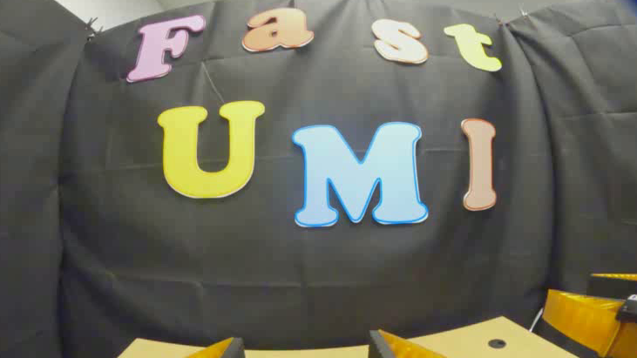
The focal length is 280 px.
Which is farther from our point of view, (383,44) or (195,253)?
(383,44)

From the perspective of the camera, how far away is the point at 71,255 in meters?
0.831

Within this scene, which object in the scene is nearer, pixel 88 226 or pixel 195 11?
pixel 88 226

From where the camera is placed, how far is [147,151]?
3.078 feet

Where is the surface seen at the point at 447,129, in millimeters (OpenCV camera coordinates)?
(520, -238, 1017)

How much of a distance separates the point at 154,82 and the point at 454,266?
1.502 metres

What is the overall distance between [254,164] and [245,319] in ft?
2.106

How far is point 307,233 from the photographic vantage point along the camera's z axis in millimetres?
922

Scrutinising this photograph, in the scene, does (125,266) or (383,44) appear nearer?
(125,266)

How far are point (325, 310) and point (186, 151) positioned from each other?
832 millimetres

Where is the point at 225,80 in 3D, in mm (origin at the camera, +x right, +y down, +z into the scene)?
(-360, -454, 993)

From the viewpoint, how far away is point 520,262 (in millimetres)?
945

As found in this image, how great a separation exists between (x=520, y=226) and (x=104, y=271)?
1821 millimetres

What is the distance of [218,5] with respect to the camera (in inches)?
42.12

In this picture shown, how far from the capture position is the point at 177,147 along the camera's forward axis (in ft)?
3.072

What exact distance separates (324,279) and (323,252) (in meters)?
0.110

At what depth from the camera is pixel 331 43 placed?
3.449 ft

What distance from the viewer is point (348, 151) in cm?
96.9

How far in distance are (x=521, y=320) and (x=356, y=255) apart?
979 millimetres

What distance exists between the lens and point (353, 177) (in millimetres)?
953

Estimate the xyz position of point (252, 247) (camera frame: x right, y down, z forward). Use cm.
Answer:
(-22.8, 26.8, 90.4)
